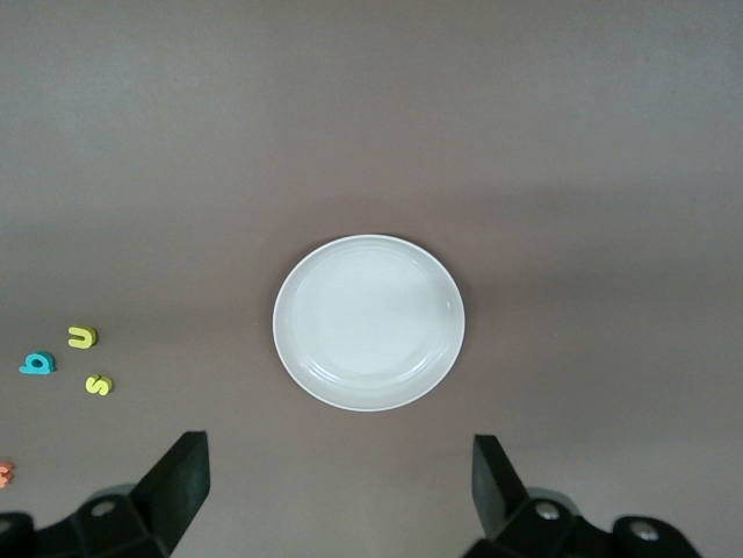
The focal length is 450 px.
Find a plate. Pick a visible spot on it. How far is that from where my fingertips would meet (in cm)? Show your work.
Where the fingertips would meet: at (344, 444), depth ~ 16.4 cm
Plate: at (369, 308), depth ~ 47.8 cm
Ahead = object depth - fingertip depth = 47.8 - 16.4 = 31.4 cm
Right of the fingertips ~ 0.6 cm
Down from the fingertips ~ -3.0 cm
Total distance = sqrt(ahead**2 + right**2 + down**2) = sqrt(31.4**2 + 0.6**2 + (-3.0)**2) = 31.5 cm
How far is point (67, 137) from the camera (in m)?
0.421
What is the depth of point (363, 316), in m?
0.480
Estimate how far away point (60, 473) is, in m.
0.539
